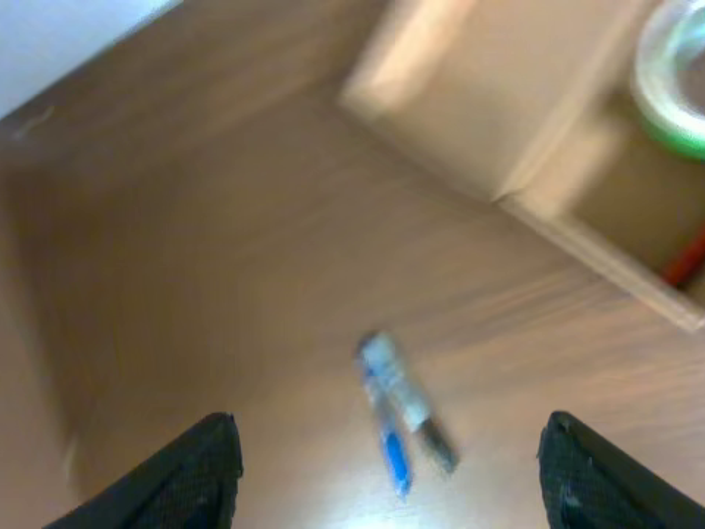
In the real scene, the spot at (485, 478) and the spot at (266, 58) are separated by forty-three centimetres, point to point.
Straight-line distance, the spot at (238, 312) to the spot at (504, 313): twenty-six centimetres.
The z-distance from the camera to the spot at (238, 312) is forty-nine centimetres.
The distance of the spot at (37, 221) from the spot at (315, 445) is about forty-three centimetres.
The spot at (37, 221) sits sixty-one centimetres from the camera.
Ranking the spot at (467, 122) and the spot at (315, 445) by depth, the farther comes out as the spot at (315, 445).
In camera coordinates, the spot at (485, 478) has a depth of forty centimetres.
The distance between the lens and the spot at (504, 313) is thirty-eight centimetres.
